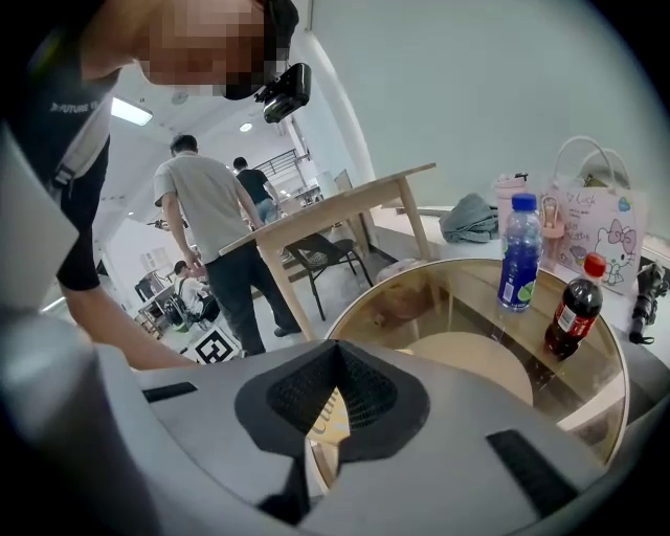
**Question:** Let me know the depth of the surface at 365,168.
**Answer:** Estimated at 1235 millimetres.

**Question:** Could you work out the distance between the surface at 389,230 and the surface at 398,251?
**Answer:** I'd say 179 millimetres.

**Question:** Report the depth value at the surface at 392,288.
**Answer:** The depth is 485 millimetres.

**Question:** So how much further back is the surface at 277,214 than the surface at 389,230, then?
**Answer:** Looks like 1036 millimetres.

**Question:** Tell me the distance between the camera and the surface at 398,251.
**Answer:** Around 1187 millimetres.

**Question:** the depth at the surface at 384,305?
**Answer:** Somewhere near 486 millimetres.

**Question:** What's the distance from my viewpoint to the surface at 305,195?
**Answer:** Estimated at 2458 millimetres.

